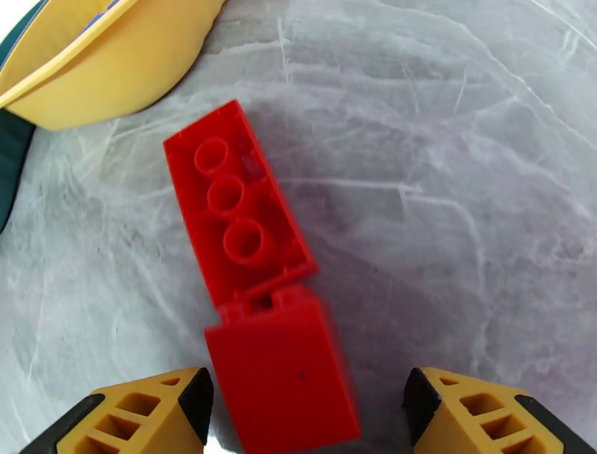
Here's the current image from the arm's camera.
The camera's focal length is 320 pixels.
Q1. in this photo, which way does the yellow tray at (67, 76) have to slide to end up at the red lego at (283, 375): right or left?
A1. right

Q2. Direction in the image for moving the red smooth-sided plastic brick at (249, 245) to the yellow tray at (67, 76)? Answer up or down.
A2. up

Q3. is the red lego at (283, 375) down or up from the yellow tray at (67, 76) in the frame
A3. down

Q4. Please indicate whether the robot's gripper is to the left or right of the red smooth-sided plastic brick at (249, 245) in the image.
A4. right

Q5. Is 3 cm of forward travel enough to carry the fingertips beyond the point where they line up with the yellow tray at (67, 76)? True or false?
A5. false

